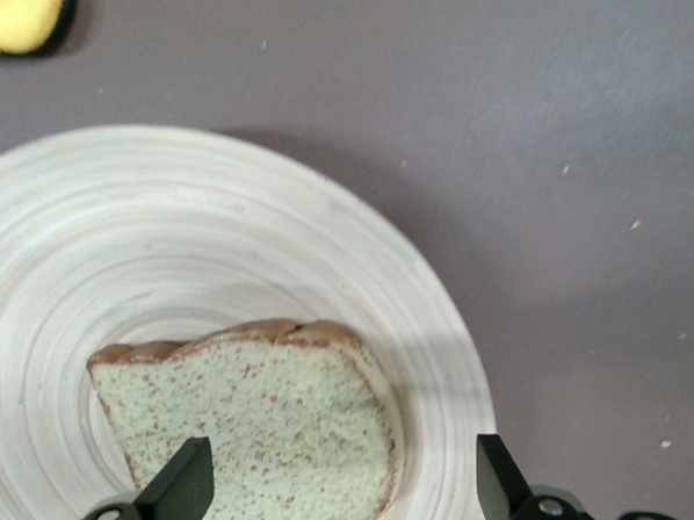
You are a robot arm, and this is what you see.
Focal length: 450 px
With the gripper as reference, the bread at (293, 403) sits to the left.
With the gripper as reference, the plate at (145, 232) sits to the left.
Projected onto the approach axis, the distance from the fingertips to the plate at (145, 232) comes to 53 mm.
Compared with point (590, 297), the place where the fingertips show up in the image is lower.
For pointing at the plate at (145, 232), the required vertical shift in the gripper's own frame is up.
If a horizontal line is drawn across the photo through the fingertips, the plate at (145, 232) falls above it.
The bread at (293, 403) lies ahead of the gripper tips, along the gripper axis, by 43 mm.
